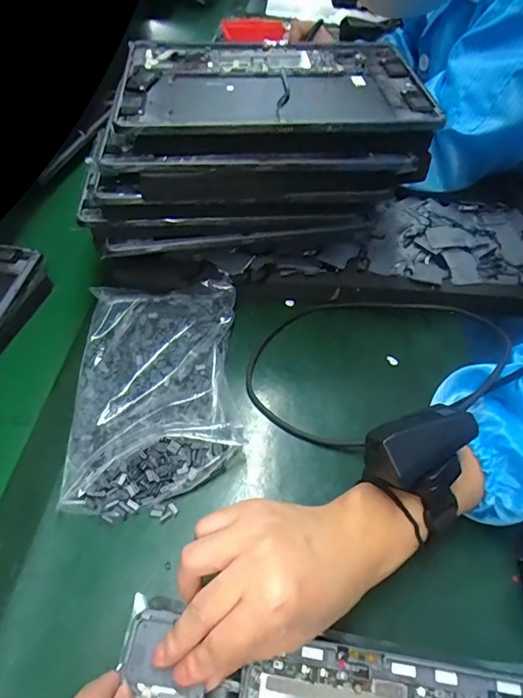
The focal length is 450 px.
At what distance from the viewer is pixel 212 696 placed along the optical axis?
0.258 meters

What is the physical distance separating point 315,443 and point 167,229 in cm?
23.0

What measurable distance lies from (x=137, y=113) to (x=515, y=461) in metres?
0.373

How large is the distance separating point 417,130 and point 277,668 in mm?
385

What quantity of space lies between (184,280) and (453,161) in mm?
335

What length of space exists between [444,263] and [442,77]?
0.208m

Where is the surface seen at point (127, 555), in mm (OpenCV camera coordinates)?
(-97, 149, 328)

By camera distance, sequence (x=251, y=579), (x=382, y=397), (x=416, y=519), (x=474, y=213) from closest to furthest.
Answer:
1. (x=251, y=579)
2. (x=416, y=519)
3. (x=382, y=397)
4. (x=474, y=213)

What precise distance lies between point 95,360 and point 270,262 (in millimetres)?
199

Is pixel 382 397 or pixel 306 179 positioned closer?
pixel 306 179

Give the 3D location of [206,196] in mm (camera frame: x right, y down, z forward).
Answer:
(-45, -125, 373)

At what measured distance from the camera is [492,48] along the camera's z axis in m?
0.457

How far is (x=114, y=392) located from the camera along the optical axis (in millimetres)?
396

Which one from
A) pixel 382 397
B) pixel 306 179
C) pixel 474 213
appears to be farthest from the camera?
pixel 474 213

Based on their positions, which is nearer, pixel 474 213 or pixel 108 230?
pixel 108 230

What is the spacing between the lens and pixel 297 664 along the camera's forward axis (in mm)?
271

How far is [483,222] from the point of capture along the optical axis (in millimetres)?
528

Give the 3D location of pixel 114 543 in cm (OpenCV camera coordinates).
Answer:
(-10.8, 14.2, 33.1)

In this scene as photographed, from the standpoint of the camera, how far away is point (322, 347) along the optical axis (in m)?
0.451

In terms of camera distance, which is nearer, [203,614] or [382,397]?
[203,614]

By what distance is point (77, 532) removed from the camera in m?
0.333

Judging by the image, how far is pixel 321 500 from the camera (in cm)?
35.8

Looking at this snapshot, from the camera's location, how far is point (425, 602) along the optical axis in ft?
1.066
